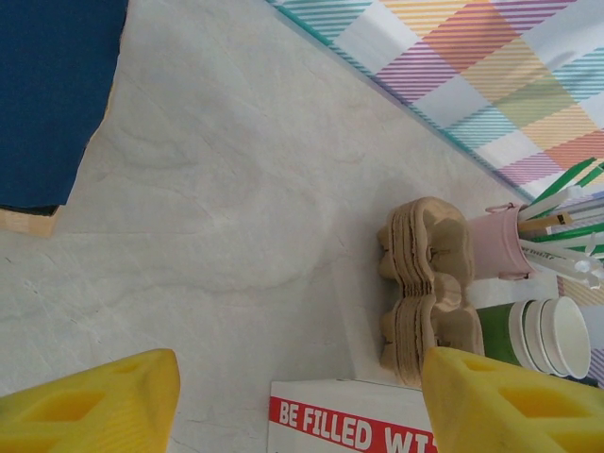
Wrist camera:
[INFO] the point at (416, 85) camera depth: 22.8 inches
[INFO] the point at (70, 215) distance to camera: 11.0 inches
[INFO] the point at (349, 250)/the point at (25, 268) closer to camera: The point at (25, 268)
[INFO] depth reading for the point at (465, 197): 24.9 inches
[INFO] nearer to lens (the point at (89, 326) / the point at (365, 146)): The point at (89, 326)
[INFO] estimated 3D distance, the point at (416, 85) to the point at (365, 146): 6.5 inches
